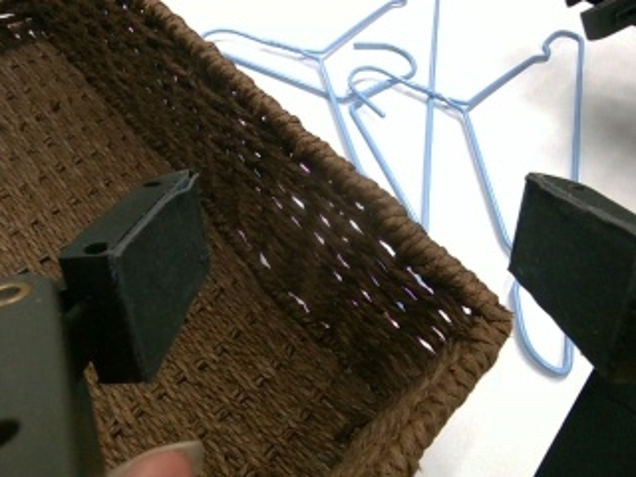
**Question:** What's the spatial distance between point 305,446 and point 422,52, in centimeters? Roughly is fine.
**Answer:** 35 centimeters

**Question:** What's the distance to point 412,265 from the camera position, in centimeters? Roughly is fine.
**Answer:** 13 centimeters

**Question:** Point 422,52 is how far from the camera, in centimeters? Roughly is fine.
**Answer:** 40 centimeters

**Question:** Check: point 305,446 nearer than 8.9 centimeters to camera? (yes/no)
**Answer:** no

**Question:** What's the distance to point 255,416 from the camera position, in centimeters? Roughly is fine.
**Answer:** 20 centimeters

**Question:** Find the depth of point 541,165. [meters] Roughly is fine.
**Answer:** 0.34 meters

